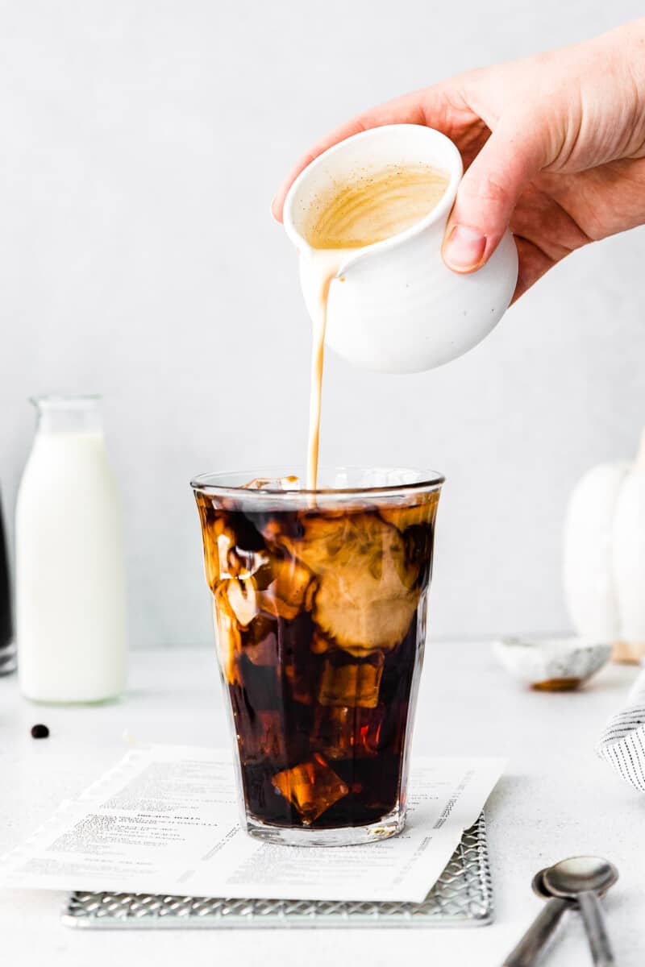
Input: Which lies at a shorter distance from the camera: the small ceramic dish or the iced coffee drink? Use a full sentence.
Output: In the comparison between the small ceramic dish and the iced coffee drink, the closer to the camera is the iced coffee drink.
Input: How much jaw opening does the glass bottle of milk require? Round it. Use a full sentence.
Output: To grasp the glass bottle of milk, the gripper must open about 5 cm.
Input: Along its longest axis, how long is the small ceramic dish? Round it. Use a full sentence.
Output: The longest side of the small ceramic dish is approximately 5 cm.
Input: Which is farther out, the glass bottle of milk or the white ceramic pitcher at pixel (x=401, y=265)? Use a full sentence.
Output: Between the glass bottle of milk and the white ceramic pitcher at pixel (x=401, y=265), the greater distance from the camera belongs to the glass bottle of milk.
